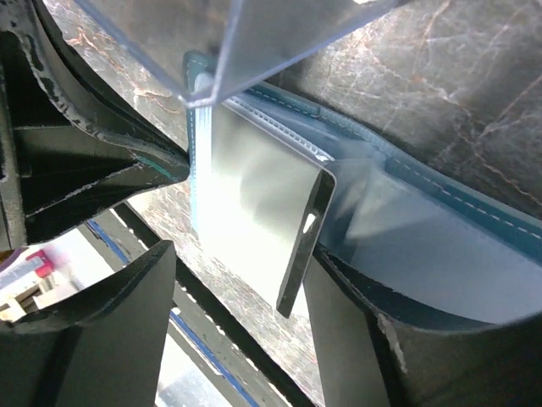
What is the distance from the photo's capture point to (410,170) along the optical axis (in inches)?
4.26

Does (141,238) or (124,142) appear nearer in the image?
(124,142)

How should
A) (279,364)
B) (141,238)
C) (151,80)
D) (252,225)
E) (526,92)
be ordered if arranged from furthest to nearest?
(141,238) → (279,364) → (151,80) → (252,225) → (526,92)

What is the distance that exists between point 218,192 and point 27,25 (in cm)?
9.5

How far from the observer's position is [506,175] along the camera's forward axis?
0.312 feet

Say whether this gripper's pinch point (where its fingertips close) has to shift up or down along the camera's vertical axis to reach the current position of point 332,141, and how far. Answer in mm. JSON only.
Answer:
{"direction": "up", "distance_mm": 36}

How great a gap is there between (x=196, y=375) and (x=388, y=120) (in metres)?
0.362

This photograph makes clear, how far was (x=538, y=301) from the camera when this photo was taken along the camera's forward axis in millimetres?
98

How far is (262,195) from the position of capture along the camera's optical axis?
135 mm

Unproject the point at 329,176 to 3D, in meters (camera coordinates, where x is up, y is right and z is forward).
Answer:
(0.008, 0.017, 0.111)

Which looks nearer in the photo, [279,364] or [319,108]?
[319,108]

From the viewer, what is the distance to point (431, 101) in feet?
0.318

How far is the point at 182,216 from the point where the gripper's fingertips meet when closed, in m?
0.083

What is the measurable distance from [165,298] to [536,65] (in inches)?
4.67

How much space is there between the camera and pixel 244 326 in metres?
0.245

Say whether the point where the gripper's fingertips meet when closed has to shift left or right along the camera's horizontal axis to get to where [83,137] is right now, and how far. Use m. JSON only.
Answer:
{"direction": "left", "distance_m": 0.051}

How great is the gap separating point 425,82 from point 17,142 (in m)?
0.119

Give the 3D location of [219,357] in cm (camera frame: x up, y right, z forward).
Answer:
(-13.2, -4.4, 31.0)

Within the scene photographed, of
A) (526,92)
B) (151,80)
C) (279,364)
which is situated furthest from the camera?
(279,364)

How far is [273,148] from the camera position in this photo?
119mm

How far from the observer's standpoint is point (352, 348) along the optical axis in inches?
3.36

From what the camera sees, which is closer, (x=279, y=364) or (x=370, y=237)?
(x=370, y=237)

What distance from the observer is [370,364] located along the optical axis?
2.91 inches

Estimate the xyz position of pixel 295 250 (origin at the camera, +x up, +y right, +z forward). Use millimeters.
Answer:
(-17, 9, 135)

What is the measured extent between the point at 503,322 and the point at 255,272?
9.1cm

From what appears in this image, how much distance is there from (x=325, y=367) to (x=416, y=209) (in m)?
0.055

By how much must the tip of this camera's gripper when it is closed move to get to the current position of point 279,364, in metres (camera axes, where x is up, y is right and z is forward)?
(-0.088, 0.018, 0.092)
